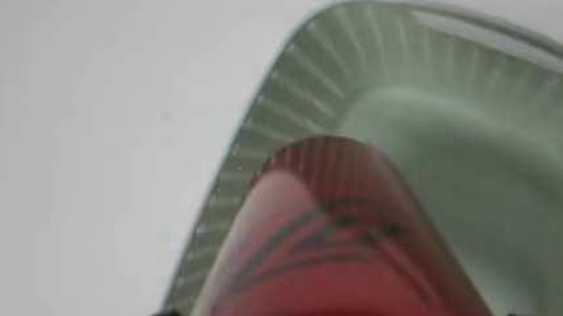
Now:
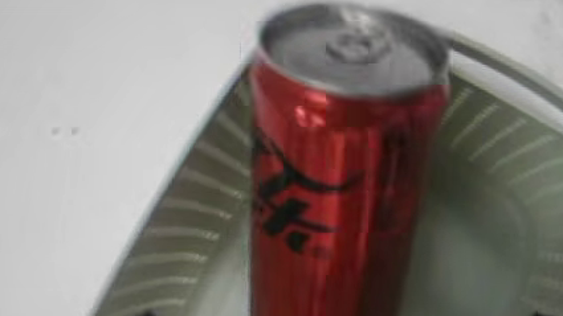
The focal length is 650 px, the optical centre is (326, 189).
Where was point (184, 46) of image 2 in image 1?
[254, 38]
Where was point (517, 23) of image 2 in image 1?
out of view
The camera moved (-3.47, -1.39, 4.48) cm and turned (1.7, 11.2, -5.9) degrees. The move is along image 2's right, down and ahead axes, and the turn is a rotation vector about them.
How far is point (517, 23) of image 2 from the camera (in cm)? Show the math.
Match in image 1: out of view, so can't triangulate
Estimated depth ≈ 29.5 cm
